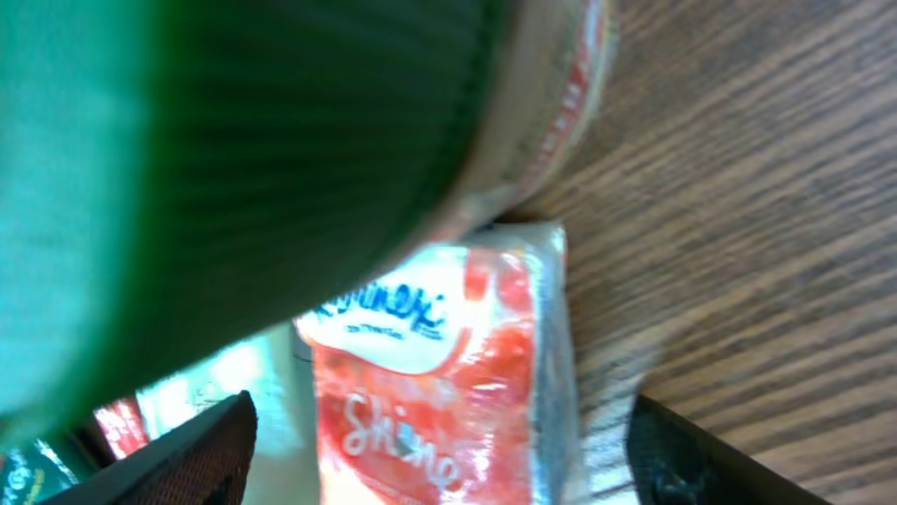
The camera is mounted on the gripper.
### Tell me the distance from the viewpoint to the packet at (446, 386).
0.082 metres

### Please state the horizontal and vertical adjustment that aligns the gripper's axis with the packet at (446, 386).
0.001 metres to the right, then 0.015 metres up

